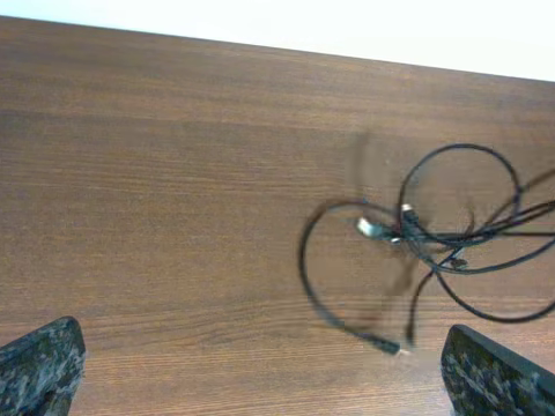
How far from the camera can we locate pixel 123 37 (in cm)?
51.6

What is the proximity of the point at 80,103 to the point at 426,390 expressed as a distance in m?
0.532

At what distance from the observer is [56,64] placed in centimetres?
47.4

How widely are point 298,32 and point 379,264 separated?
355 millimetres

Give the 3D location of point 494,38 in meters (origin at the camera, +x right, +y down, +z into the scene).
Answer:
(0.345, -0.270, 0.599)

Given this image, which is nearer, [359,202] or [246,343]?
[246,343]

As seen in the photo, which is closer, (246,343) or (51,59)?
(246,343)

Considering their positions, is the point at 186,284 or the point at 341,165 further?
the point at 341,165

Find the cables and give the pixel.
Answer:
[444, 237]

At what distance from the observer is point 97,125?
0.454 meters

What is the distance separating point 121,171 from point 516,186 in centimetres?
56.7

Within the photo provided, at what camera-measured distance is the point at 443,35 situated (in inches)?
23.03

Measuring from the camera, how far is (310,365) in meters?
0.401

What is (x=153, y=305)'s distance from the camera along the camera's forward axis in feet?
1.271

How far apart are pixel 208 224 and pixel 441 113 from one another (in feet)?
1.368

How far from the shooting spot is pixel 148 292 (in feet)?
1.285

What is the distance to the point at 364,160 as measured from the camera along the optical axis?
1.738ft

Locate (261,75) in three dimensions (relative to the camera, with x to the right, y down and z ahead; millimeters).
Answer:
(-23, -193, 547)
